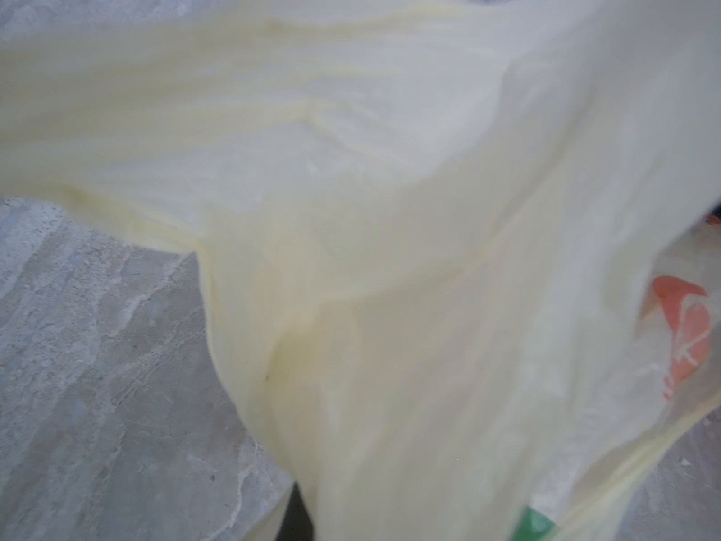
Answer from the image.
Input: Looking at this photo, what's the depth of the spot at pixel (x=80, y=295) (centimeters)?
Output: 15.6 centimeters
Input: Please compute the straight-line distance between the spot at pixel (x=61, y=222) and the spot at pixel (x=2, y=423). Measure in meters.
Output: 0.102 meters
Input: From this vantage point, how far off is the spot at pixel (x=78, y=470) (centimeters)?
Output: 13.5 centimeters
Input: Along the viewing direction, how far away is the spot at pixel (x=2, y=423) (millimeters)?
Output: 131 millimeters
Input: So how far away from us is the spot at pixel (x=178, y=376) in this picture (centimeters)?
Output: 16.0 centimeters
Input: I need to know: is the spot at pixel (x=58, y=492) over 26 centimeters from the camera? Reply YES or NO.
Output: NO
